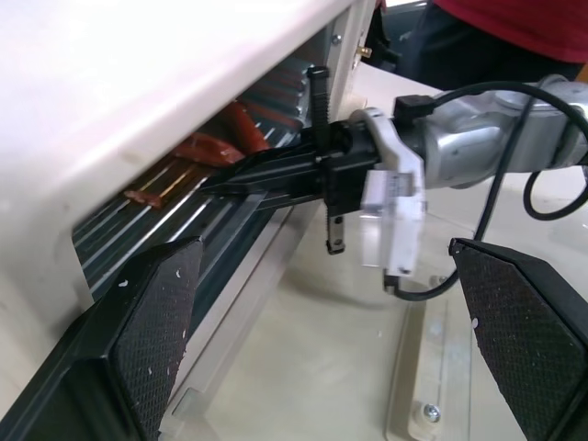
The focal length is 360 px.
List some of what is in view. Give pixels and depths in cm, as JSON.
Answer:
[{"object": "sausage tray", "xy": [165, 231], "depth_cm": 21.2}]

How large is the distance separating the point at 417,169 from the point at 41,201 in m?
0.14

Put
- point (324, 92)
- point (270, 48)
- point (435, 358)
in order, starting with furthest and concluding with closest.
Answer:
point (435, 358), point (324, 92), point (270, 48)

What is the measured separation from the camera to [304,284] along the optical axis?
0.28m

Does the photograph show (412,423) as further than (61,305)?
Yes

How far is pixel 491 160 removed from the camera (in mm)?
225

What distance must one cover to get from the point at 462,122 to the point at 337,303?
0.492 feet

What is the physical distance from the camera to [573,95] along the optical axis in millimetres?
216

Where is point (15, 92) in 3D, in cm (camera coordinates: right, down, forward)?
(-6.9, -3.2, 8.7)

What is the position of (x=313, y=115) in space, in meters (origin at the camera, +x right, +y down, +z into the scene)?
(0.010, -0.060, 0.202)

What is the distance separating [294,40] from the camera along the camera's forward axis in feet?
0.48

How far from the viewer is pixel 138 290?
0.07 m

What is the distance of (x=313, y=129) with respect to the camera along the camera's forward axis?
8.16 inches

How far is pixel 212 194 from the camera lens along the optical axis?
225mm

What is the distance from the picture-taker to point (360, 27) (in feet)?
0.83

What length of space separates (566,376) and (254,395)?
0.617 ft

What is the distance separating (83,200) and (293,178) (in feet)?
0.47

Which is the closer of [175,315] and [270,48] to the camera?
[175,315]
